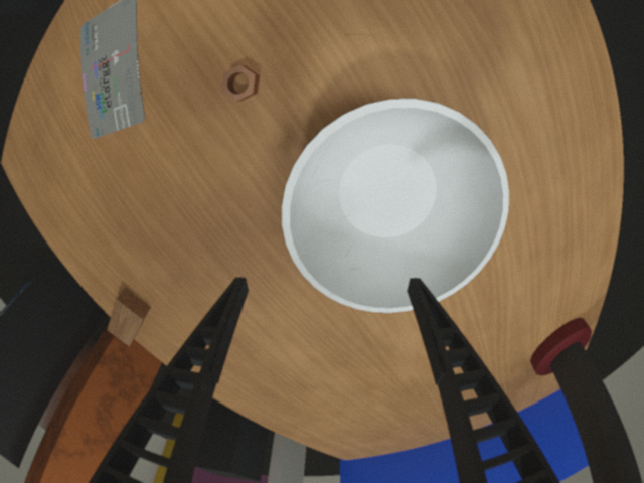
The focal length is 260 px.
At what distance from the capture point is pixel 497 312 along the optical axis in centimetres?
18.6

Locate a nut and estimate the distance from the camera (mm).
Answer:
(230, 79), 107 mm

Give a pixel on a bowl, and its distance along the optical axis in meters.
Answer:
[394,204], 0.139 meters

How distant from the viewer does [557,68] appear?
8.8 centimetres

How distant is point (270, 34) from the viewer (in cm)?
9.9

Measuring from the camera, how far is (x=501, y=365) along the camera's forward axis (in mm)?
234

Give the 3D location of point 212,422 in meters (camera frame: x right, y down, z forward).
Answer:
(-0.786, 1.301, 1.487)

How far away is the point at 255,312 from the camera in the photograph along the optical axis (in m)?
0.193

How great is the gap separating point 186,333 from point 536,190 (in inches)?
12.02

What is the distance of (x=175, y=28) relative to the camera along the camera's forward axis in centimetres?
9.3

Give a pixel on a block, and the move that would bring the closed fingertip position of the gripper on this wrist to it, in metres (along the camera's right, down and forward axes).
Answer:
[127, 316], offset (-0.179, 0.053, 0.097)

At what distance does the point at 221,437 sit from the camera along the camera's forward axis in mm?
1337

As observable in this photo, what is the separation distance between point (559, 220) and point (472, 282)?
0.280ft

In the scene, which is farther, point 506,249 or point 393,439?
point 393,439

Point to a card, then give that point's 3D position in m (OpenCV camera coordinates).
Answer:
(112, 69), at (-0.127, -0.104, 0.100)

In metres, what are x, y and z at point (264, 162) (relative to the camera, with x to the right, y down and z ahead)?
(-0.031, -0.042, 0.134)

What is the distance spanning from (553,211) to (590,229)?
0.061 metres

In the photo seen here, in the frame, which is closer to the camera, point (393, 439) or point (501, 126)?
point (501, 126)

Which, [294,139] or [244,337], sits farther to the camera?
[244,337]

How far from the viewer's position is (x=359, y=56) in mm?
104

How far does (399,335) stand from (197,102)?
0.709ft
